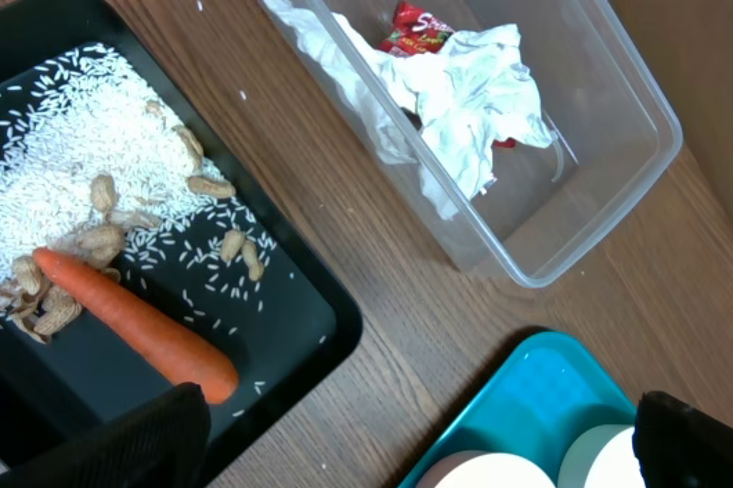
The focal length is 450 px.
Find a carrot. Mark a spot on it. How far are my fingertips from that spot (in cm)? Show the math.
Where the fingertips would meet: at (419, 409), depth ≈ 9.5 cm
Carrot: at (180, 354), depth ≈ 26.4 cm
Forward = object depth − fingertip depth = 26.4 − 9.5 = 16.9 cm
Right of the fingertips ≈ -14.3 cm
Down from the fingertips ≈ 2.8 cm
Distance = √(forward² + right² + down²) = √(16.9² + (-14.3)² + 2.8²) = 22.3 cm
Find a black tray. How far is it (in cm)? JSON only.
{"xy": [64, 386], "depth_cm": 26.5}
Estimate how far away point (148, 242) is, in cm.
28.7
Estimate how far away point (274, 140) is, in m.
0.324
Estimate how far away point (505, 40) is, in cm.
32.8
